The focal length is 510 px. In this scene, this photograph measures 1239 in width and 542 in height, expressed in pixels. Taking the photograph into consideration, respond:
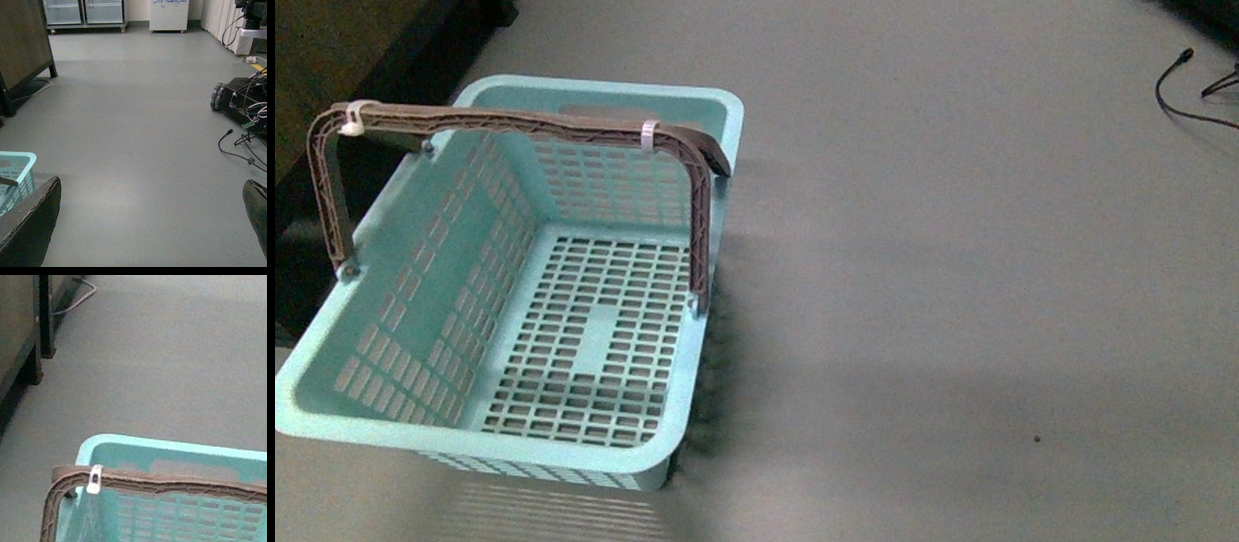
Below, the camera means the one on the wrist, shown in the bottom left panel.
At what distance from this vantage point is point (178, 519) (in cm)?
67.0

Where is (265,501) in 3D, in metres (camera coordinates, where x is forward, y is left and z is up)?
(0.415, -0.104, -0.074)

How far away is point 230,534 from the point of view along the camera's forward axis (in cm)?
67.9

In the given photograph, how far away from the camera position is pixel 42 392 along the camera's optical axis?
110.8 centimetres

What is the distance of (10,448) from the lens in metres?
0.941

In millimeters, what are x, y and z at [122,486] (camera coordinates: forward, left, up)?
(412, 9, -63)

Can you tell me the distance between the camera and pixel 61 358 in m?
1.247

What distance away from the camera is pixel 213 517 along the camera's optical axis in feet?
2.179

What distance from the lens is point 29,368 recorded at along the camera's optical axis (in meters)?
1.124

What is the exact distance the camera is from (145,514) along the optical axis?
66.9cm

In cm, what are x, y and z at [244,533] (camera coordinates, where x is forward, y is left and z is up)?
(67.5, -14.3, -16.2)

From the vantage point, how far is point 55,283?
120.2 centimetres
